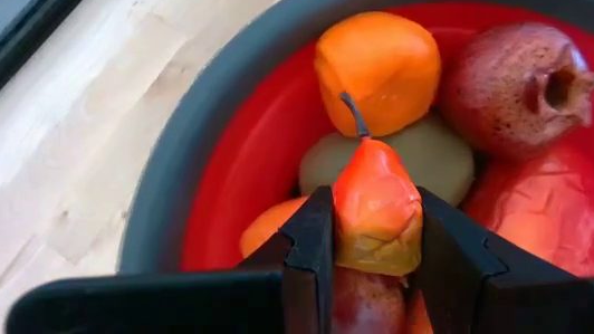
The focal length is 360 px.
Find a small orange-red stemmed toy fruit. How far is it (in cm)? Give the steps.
Position in the image: (375, 210)
Edge pixels: (333, 184), (413, 184)
Apparent size = 413 - 333 = 80 px
Real size: about 2.2 cm
Distance = focal length * real size / apparent size = 360 * 2.2 / 80 = 9.9 cm
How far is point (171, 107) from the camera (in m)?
0.335
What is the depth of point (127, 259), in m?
0.092
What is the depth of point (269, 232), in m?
0.114
